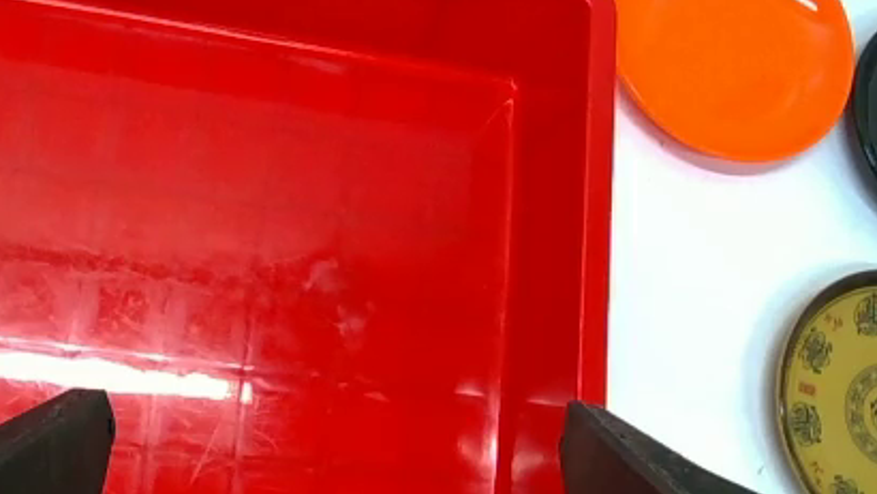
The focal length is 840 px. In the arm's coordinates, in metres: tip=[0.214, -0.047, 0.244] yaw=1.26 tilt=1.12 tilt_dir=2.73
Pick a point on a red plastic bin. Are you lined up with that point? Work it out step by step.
Red plastic bin: at (37, 127)
Going straight down, the gripper lands at: (247, 473)
Error right in the picture ≈ -0.101 m
Error up in the picture ≈ 0.155 m
Picture right, in the arm's axes = (cos(yaw), sin(yaw)) = (cos(1.26), sin(1.26)) = (0.306, 0.952)
Picture up, in the arm's axes = (-sin(yaw), cos(yaw)) = (-0.952, 0.306)
Move = error right × picture right + error up × picture up = -0.101 × (0.306, 0.952) + 0.155 × (-0.952, 0.306) = (-0.178, -0.049) m
New position = tip + move = (0.214, -0.047) + (-0.178, -0.049) = (0.036, -0.096) m
Length of the move = √((-0.178)² + (-0.049)²) = 0.185 m
Lined up (within 0.02 m)? 0.185 ≥ 0.02, so no
